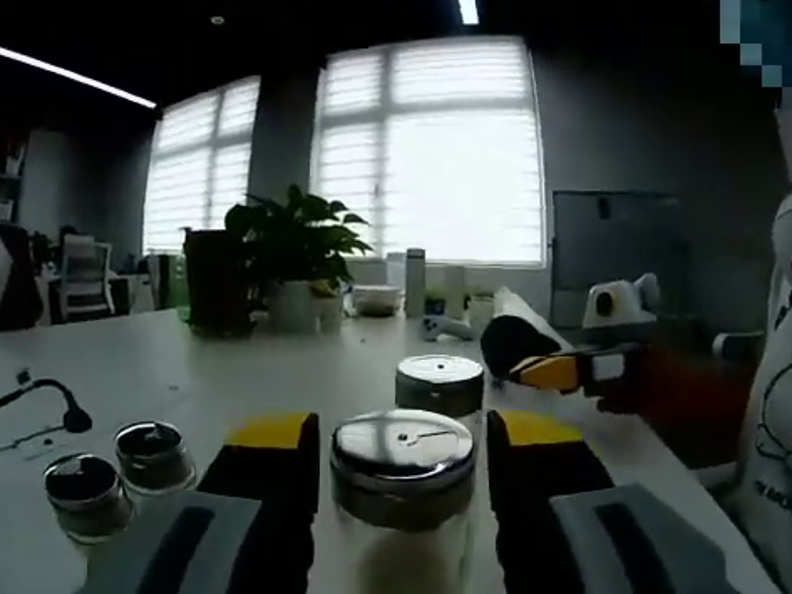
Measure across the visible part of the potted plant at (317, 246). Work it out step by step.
Actual size ~ 30.2 cm
Edges: (249, 278), (354, 229)
Apparent size = sqrt((354 - 249)**2 + (278 - 229)**2) = 116 px
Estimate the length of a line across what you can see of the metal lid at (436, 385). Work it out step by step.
Actual size ~ 5.1 cm
Edges: (397, 385), (483, 385)
Apparent size = 483 - 397 = 86 px
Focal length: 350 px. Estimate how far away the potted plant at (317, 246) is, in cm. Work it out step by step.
Distance = focal length * actual size / apparent size = 350 * 30.2 / 116 = 91.1 cm
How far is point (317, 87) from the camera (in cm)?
268.7
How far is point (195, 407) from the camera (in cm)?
35.4
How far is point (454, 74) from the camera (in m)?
2.433
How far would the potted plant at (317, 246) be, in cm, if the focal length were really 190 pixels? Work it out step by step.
Distance = focal length * actual size / apparent size = 190 * 30.2 / 116 = 49.5 cm
